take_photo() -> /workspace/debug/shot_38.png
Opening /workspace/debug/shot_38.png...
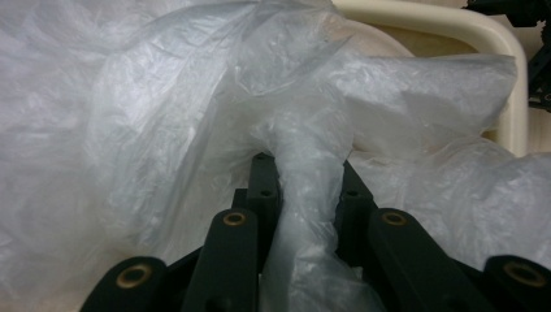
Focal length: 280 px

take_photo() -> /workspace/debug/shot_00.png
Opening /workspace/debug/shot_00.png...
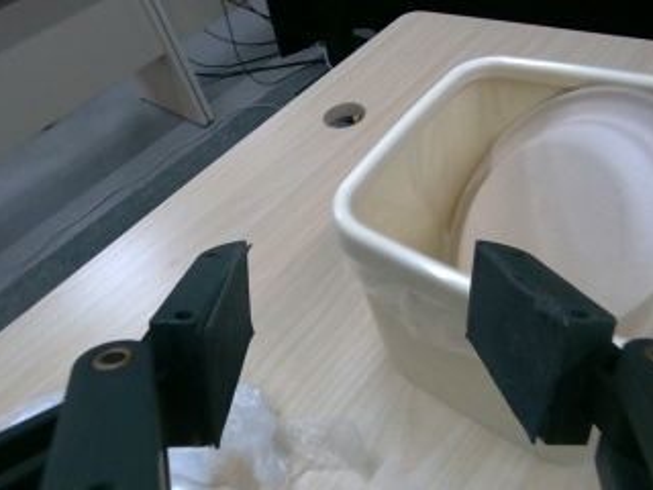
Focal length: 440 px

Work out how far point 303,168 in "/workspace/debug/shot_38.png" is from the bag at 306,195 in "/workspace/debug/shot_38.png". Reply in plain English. I'd say 10 mm.
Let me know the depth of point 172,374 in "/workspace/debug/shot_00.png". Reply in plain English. Approximately 72 mm.
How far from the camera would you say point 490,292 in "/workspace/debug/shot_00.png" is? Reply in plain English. 92 mm, roughly.
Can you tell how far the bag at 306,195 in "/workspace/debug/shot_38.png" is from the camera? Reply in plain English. Approximately 84 mm.
